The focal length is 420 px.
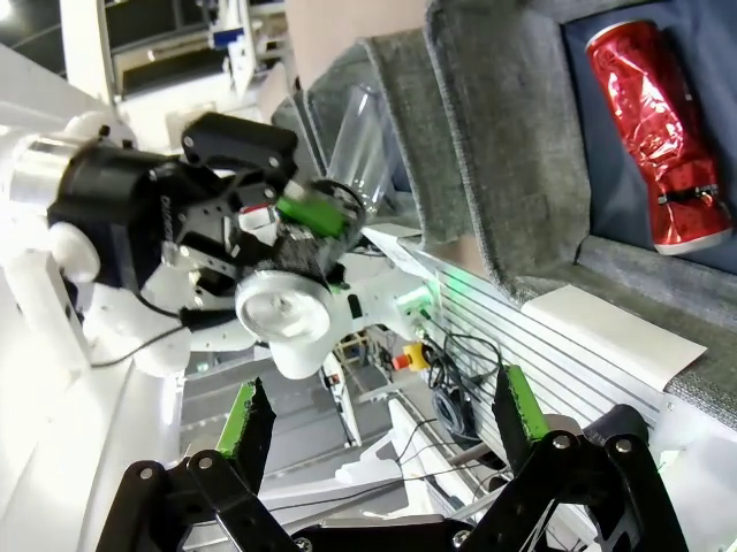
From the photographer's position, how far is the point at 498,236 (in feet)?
1.017

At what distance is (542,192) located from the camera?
0.311 metres

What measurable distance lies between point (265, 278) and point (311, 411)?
4428mm

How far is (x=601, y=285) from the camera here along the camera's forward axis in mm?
281

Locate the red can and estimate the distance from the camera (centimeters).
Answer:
(668, 133), 16.5 centimeters

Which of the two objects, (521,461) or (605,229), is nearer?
(521,461)

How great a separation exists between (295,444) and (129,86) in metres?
5.117

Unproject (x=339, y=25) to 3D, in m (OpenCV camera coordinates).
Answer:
(-0.052, -0.460, 0.646)

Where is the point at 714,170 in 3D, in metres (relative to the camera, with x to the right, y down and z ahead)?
(0.181, -0.060, 0.160)

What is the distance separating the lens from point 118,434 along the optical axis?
2750 mm

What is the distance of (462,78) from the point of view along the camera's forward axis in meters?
0.265

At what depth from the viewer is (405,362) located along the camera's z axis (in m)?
1.105

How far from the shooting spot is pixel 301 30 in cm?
86.8

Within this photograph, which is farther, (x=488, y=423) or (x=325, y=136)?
(x=488, y=423)

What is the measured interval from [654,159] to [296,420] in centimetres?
444.6

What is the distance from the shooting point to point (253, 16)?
164.5cm

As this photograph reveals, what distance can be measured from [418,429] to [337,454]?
9.809ft

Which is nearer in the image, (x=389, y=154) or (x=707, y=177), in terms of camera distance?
(x=707, y=177)
